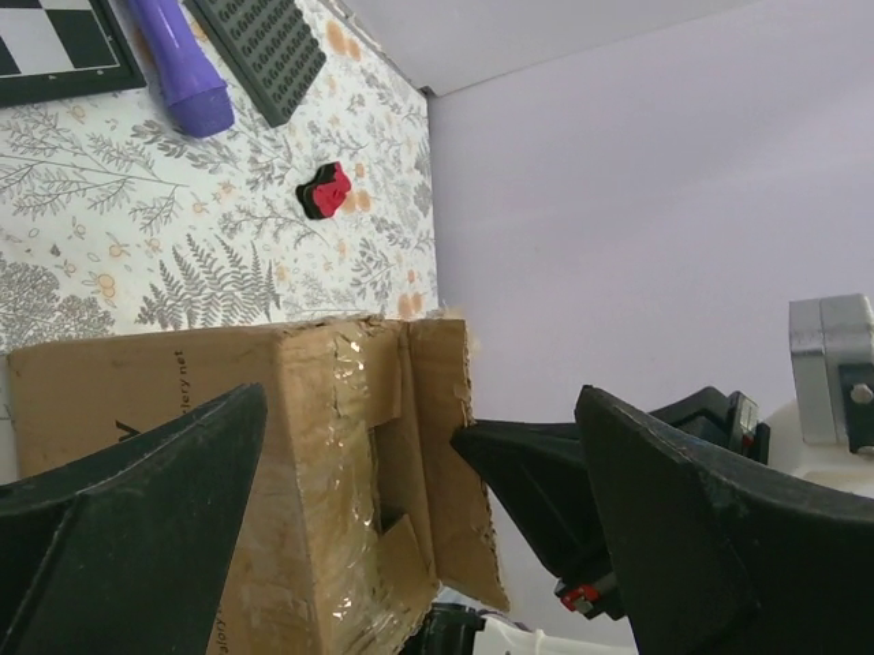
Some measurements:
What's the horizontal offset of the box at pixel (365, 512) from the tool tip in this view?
2.7 centimeters left
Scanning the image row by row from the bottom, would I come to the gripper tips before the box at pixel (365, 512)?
no
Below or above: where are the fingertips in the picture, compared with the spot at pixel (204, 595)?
above
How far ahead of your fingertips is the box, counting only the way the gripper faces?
1.3 centimeters
